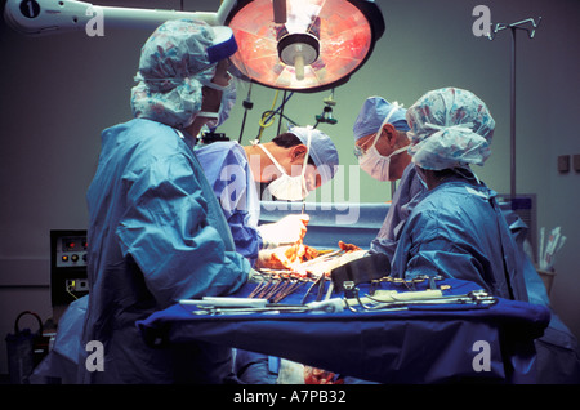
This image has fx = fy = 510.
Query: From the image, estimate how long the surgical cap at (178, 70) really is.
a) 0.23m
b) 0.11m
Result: a) 0.23m
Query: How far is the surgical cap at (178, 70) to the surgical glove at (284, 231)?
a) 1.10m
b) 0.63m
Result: b) 0.63m
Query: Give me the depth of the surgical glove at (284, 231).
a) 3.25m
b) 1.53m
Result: b) 1.53m
